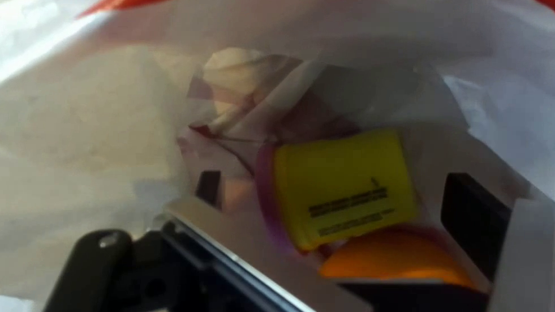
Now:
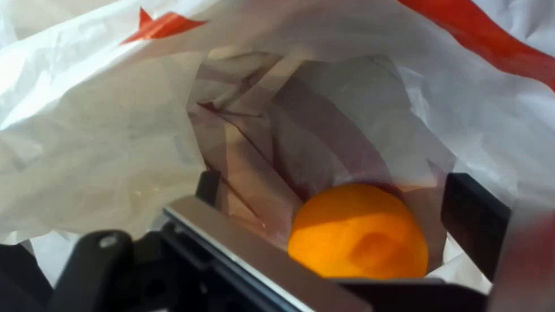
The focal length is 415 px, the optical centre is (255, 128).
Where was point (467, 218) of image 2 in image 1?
on the gripper
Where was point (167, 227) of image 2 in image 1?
on the gripper
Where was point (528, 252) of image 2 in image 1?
on the gripper
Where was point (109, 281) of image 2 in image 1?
on the gripper
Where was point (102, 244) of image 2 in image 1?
on the gripper
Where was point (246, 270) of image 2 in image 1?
on the gripper
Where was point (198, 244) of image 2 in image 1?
on the gripper
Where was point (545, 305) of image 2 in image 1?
on the gripper
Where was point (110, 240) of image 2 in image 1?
on the gripper
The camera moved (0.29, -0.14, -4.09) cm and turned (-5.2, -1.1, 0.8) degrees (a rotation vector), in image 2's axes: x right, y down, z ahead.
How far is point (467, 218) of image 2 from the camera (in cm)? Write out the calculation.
Match in image 1: it moves with the camera, so can't triangulate
Depth ≈ 14.5 cm
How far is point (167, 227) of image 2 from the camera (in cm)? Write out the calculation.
Match in image 1: it moves with the camera, so can't triangulate
Depth ≈ 11.2 cm
